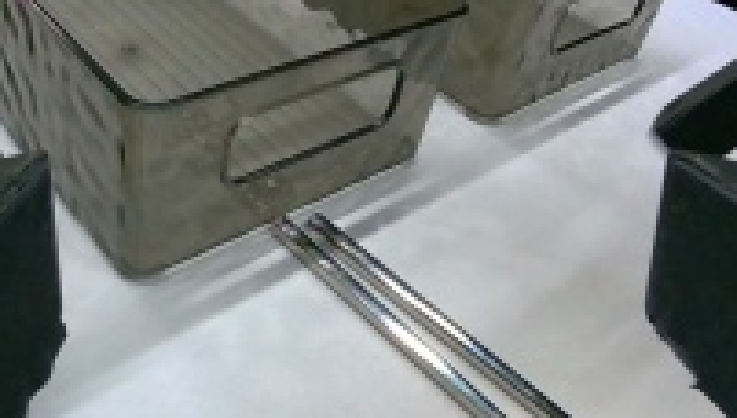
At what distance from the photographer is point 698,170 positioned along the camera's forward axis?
0.305ft

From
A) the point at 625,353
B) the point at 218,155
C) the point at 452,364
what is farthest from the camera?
the point at 625,353

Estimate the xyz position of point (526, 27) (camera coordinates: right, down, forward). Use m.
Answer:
(0.070, -0.081, 0.357)

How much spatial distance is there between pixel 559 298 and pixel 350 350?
3.50 inches

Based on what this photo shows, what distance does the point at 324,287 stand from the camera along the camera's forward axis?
0.953ft

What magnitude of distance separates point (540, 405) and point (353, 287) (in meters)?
0.07

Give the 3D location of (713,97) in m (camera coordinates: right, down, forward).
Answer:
(0.106, -0.035, 0.255)

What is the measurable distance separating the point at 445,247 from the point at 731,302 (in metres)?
0.23

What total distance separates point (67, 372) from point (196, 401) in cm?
4.0

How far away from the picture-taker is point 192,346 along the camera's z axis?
25.9 cm

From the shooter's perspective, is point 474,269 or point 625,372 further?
point 474,269

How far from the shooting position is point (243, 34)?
40.4cm

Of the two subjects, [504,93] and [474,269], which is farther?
[504,93]

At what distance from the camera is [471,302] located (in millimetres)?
302

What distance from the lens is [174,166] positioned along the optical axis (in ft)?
0.81

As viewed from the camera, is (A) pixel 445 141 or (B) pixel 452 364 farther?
(A) pixel 445 141

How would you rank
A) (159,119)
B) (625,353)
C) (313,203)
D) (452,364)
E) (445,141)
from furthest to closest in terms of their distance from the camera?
(445,141) > (313,203) > (625,353) > (452,364) > (159,119)

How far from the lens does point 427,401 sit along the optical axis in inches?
10.39

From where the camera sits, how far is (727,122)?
26.0 cm

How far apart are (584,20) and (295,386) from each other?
0.25 metres

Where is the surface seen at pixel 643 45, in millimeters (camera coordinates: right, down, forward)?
(165, -100, 492)

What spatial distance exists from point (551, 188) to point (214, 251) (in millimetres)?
158

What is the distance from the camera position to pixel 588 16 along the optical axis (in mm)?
405
